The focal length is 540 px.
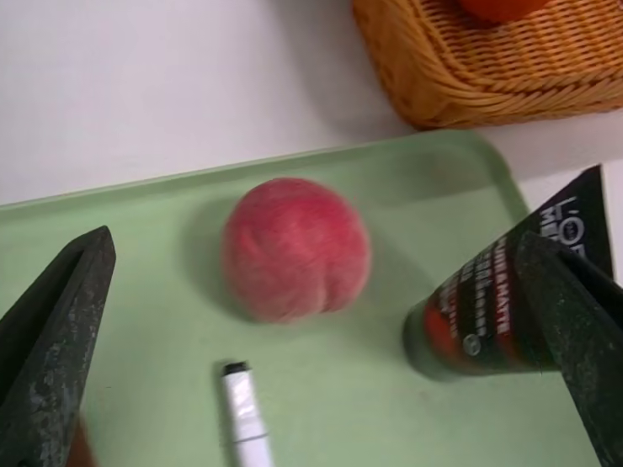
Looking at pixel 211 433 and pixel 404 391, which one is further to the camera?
pixel 404 391

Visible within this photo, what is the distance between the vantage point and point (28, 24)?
33.2cm

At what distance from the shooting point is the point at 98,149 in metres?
0.309

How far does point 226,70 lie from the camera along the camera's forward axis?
1.176 feet

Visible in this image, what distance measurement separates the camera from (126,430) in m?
0.248

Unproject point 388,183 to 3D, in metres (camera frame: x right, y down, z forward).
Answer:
(0.048, -0.031, 0.349)

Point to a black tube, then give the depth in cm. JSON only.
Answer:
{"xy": [482, 314], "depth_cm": 24.4}

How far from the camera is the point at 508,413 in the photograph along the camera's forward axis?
0.999ft

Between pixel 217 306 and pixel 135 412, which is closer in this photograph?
pixel 135 412

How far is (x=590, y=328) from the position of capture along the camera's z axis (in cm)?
9.7

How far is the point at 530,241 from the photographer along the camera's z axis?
0.122m

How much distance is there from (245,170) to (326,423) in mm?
150

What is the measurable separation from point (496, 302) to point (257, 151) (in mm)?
170

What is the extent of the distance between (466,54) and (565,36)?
0.095 m

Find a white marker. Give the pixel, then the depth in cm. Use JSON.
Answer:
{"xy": [253, 454], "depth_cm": 24.6}

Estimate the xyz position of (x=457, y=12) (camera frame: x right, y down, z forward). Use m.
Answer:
(0.106, -0.162, 0.416)

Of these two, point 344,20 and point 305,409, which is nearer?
point 305,409

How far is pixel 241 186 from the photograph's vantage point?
0.321 meters

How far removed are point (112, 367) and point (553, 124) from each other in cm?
34.9
